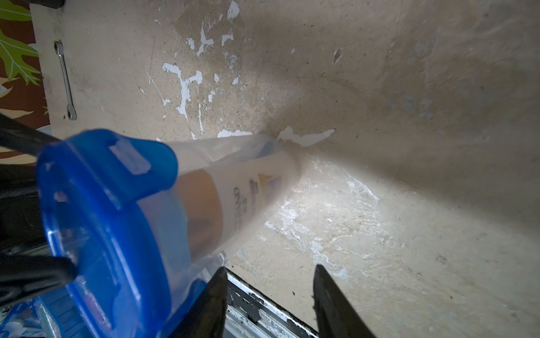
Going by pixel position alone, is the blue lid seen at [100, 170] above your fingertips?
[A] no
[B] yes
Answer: [B] yes
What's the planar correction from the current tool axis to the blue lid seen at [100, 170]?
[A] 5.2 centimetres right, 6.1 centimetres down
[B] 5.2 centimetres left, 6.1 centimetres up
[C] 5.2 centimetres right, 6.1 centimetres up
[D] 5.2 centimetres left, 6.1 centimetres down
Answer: [B] 5.2 centimetres left, 6.1 centimetres up
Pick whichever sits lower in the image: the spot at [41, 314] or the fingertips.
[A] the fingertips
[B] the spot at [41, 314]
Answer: [B] the spot at [41, 314]
